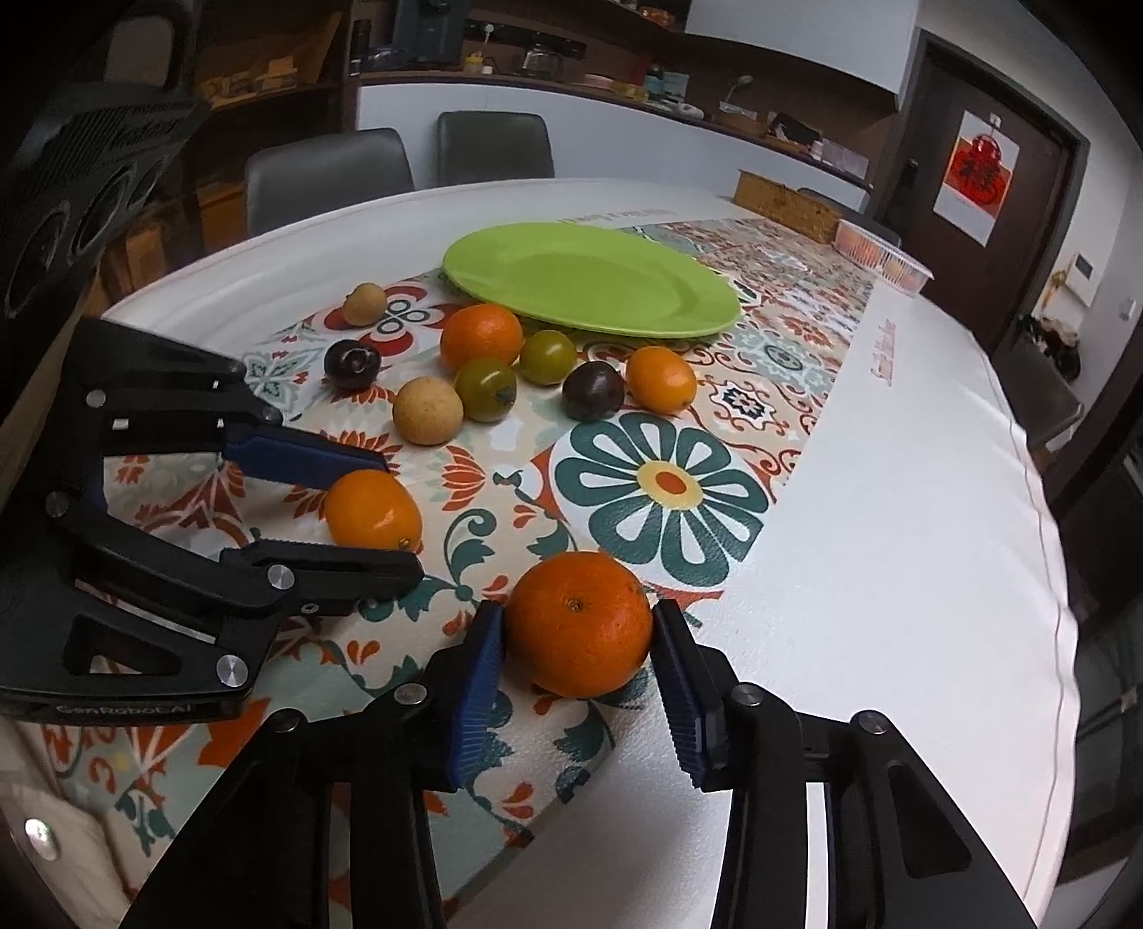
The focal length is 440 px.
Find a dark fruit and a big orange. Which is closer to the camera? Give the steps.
Dark fruit: pixel (593, 388), depth ~ 18.8 cm
Big orange: pixel (577, 614), depth ~ 10.3 cm
Depths: 10.3 < 18.8
Closer: big orange
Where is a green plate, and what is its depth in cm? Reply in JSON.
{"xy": [573, 275], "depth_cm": 30.5}
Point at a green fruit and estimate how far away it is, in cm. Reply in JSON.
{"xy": [486, 381], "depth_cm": 17.4}
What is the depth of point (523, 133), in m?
0.93
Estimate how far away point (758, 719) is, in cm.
6.6
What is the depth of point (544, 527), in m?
0.16
